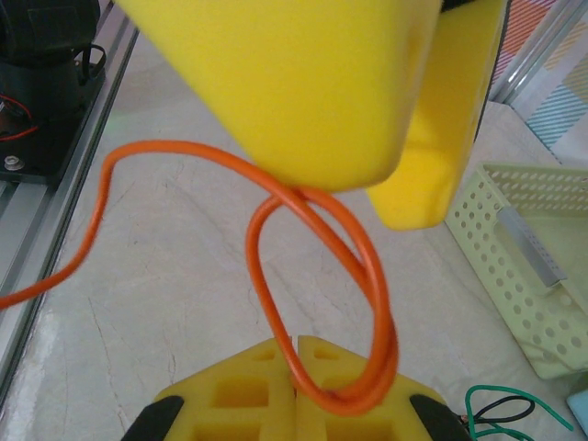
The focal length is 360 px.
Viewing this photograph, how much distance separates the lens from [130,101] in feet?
1.371

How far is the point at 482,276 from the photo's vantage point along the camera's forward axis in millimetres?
372

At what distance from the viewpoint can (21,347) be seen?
0.754 ft

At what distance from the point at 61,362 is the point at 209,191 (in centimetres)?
19.0

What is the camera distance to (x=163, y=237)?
311 mm

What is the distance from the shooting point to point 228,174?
0.382m

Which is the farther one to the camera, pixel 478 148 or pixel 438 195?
pixel 478 148

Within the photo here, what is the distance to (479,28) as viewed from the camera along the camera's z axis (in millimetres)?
89

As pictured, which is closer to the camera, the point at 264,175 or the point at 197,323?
the point at 264,175

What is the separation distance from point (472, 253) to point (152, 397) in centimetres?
33.3

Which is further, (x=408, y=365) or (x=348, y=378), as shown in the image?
(x=408, y=365)

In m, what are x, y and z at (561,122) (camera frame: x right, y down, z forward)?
(0.500, -0.182, 0.657)

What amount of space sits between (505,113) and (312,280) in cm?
60.8

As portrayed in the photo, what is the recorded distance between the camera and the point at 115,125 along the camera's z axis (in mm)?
386

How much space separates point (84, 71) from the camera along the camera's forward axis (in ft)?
1.315

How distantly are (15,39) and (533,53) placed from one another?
32.77 inches

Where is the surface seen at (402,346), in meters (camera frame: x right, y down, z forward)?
(0.096, 0.106, 0.304)
